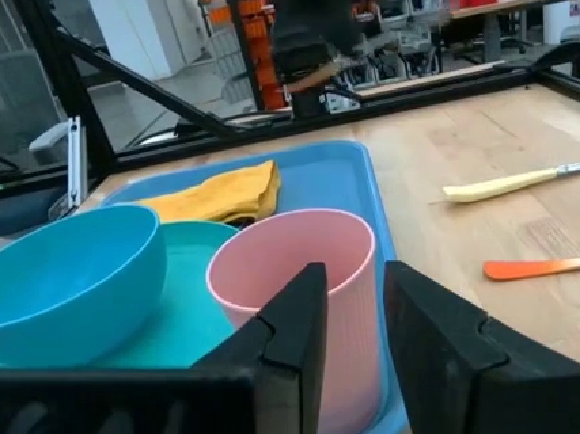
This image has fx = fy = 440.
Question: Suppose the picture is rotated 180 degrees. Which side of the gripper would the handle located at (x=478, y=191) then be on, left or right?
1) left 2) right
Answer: 1

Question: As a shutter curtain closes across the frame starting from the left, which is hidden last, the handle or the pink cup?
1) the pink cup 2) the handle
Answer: 2

